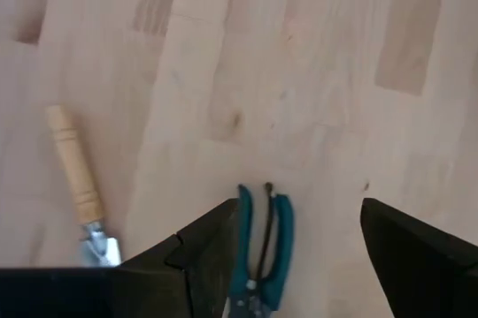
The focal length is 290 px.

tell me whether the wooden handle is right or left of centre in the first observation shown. Left
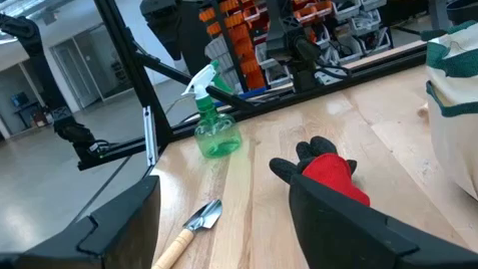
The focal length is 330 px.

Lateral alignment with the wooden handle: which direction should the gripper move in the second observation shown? Left
